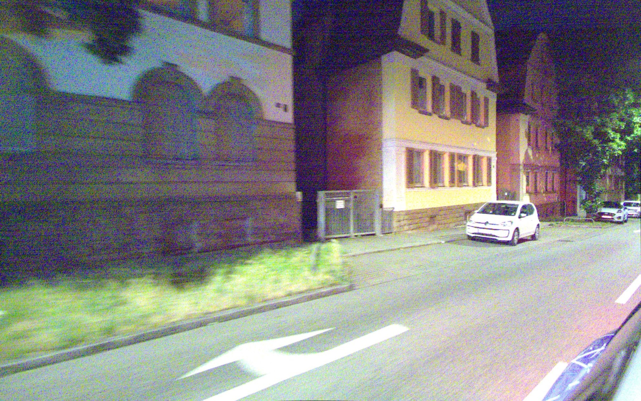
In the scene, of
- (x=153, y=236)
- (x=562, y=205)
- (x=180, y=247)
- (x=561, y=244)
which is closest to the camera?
(x=153, y=236)

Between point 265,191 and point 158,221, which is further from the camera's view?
point 265,191

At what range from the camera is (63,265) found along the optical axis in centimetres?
603

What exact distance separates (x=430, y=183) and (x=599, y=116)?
60.0 feet

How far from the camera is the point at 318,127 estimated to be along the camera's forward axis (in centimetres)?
1595

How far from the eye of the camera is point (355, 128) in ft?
46.4

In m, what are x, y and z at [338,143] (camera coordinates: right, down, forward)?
(1.01, -2.30, 14.94)

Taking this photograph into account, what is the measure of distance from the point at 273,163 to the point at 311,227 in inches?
169

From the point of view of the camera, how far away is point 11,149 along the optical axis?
5747 mm

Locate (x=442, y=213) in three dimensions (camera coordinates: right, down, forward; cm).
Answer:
(562, 71, 1470)

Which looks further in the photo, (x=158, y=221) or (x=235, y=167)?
(x=235, y=167)

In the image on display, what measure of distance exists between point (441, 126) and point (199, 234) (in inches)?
451

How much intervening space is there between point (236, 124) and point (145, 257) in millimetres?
3703

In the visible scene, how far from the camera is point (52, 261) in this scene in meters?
5.94

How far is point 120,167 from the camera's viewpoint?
21.8ft

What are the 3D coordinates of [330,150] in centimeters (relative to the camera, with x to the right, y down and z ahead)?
(67, -204, 1535)

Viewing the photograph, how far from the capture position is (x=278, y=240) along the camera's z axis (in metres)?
9.12

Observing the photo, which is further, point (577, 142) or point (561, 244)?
point (577, 142)

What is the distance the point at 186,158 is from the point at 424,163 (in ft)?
33.1

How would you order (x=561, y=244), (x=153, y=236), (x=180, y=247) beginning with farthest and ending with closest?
1. (x=561, y=244)
2. (x=180, y=247)
3. (x=153, y=236)

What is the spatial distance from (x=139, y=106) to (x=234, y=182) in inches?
103

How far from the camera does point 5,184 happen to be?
18.2 ft

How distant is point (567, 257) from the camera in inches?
349
